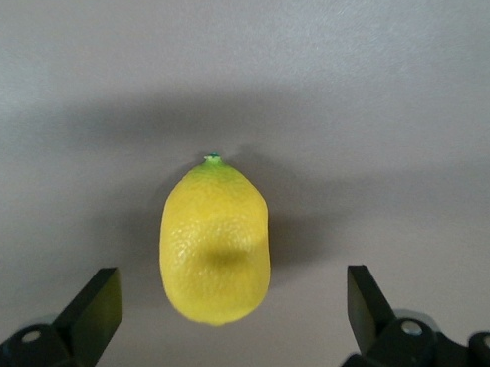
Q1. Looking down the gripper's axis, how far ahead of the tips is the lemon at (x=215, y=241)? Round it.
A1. 3 cm

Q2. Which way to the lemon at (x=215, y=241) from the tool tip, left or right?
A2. Left

